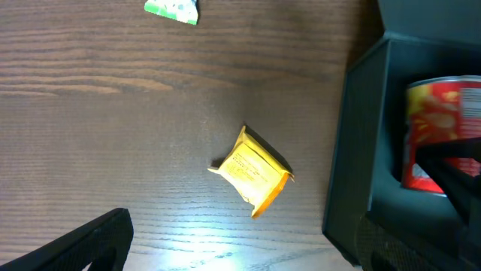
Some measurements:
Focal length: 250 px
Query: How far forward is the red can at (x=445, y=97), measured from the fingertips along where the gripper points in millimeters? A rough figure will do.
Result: 129mm
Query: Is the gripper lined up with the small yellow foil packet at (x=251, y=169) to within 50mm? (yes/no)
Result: No
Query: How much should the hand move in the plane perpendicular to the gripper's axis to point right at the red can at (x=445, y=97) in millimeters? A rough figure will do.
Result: Right: 174mm, up: 11mm
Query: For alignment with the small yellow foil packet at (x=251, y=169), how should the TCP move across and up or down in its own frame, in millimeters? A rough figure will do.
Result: Right: 9mm, down: 64mm
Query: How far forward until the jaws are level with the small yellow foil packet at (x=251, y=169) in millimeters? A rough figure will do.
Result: 131mm
